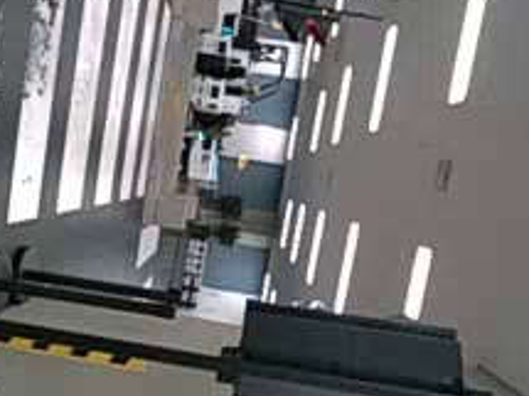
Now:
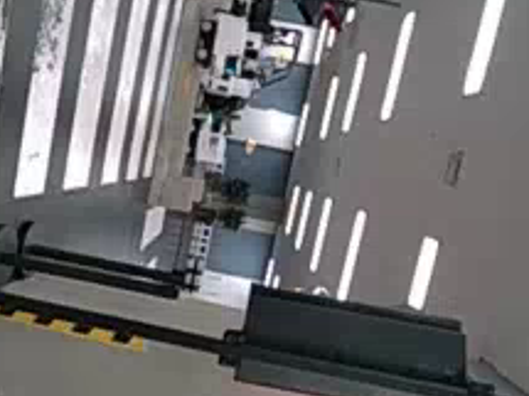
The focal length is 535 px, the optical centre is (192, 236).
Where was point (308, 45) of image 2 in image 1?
[295, 61]
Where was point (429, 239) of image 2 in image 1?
[423, 249]
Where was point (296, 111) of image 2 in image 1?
[286, 126]
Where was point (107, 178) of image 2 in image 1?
[100, 199]
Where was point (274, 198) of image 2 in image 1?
[267, 212]
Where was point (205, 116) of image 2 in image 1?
[196, 134]
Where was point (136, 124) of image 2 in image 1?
[128, 144]
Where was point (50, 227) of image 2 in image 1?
[45, 251]
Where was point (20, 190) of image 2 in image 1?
[14, 216]
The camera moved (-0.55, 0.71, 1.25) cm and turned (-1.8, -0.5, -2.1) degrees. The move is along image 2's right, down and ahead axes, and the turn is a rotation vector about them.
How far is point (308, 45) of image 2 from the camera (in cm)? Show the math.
Same point in image 1: (295, 61)
Lens distortion: small
Corrected for the turn = (295, 61) rotated by (1.8, 0.5, 2.1) degrees = (308, 46)
Parallax in y = 46 − 45 = 1 px, too small to triangulate
Estimated depth ≈ 1197.7 cm
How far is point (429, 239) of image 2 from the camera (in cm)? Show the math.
Same point in image 1: (423, 249)
Lens distortion: small
Corrected for the turn = (423, 249) rotated by (1.8, 0.5, 2.1) degrees = (428, 241)
Parallax in y = 241 − 239 = 2 px, too small to triangulate
Estimated depth ≈ 436.5 cm
